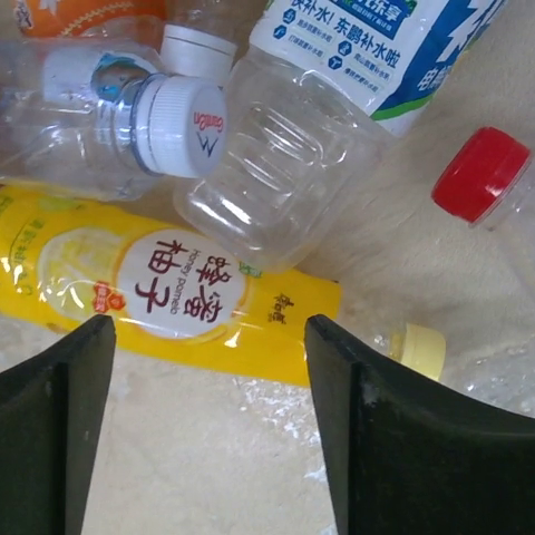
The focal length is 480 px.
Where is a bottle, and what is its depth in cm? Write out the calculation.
Position in the image: (56, 114)
Endpoints: (13, 181), (22, 40)
Apparent size = √((22 − 13)² + (181 − 40)²) = 141 px
True size ≈ 5.0 cm
Distance = focal length × true size / apparent size = 480 × 5.0 / 141 = 17.0 cm
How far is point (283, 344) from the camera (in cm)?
19.3
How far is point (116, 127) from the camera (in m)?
0.153
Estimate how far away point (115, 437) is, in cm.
30.5
